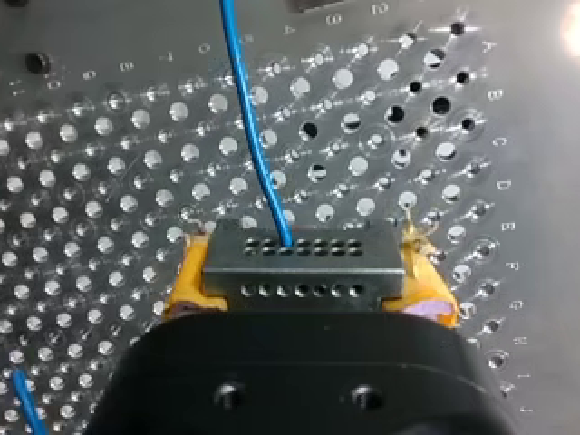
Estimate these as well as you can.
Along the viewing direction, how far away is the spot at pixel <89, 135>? Its depth is about 27.6 cm.
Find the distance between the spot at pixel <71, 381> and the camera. Somewhere near 32.7 cm.
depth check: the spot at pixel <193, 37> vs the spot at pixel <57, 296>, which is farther The spot at pixel <57, 296> is farther.
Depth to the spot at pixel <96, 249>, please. Approximately 29.5 cm.
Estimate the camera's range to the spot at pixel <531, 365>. Estimated at 27.0 cm.
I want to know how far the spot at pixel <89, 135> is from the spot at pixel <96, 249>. Roughly 6.2 cm.
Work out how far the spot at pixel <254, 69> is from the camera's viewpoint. Roughly 25.1 cm.
